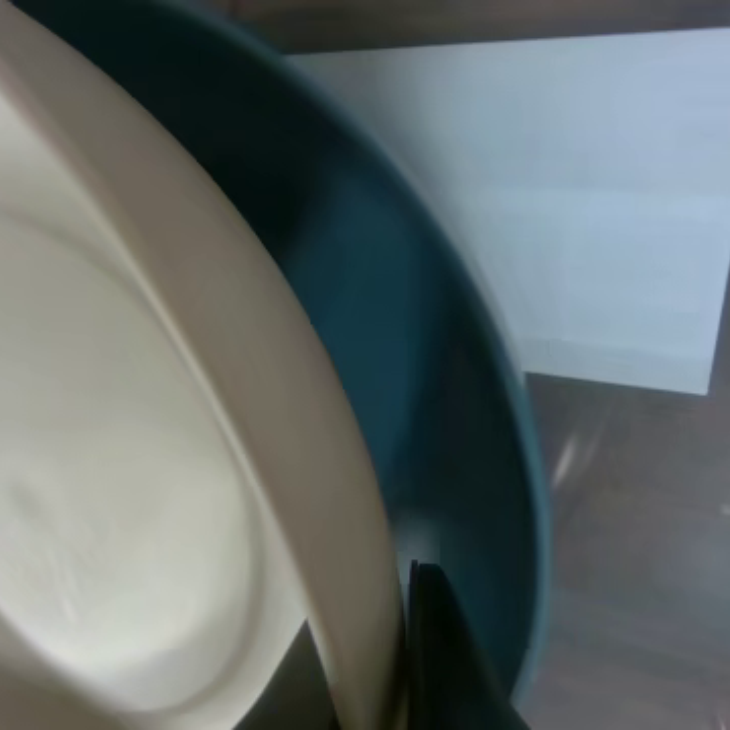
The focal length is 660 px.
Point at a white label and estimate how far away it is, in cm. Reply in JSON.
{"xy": [578, 203], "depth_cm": 14.1}
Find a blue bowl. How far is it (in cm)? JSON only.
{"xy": [481, 467], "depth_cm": 17.2}
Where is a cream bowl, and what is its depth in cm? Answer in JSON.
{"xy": [33, 408], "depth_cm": 13.3}
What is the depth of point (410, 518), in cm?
18.0
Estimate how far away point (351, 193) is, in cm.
16.0
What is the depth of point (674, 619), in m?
0.17
